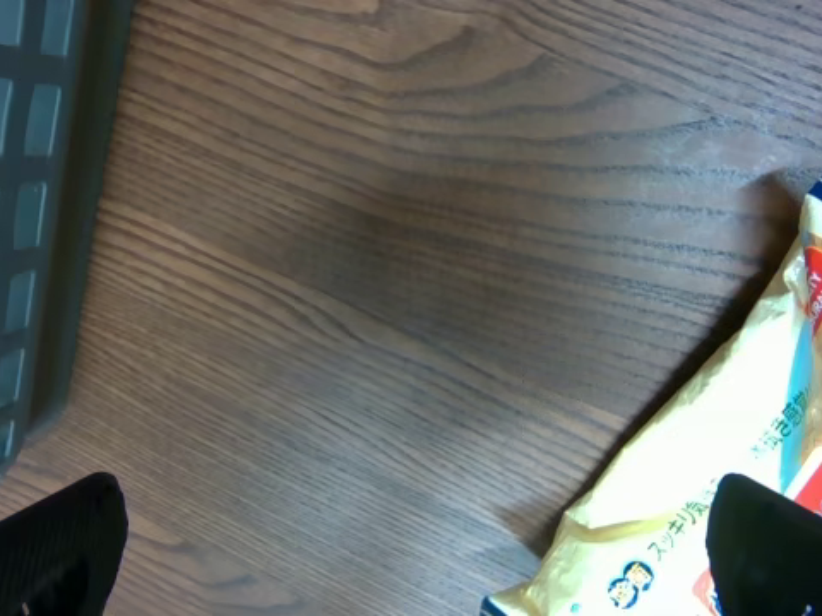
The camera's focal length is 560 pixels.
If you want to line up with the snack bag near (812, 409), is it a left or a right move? right
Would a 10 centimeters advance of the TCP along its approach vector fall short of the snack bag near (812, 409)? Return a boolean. False
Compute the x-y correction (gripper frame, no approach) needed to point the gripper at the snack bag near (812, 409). 13.4 centimeters to the right, then 3.7 centimeters down
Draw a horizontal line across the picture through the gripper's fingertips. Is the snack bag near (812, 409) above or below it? Above
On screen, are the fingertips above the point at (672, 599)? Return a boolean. True
